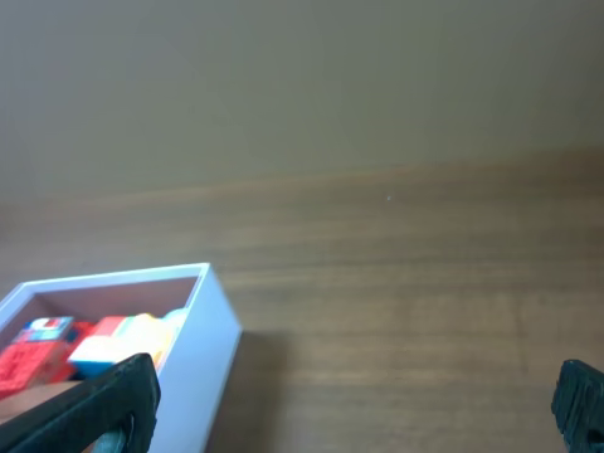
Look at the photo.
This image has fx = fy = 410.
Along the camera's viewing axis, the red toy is 12.8 inches out.
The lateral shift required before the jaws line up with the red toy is 10.6 inches to the left.
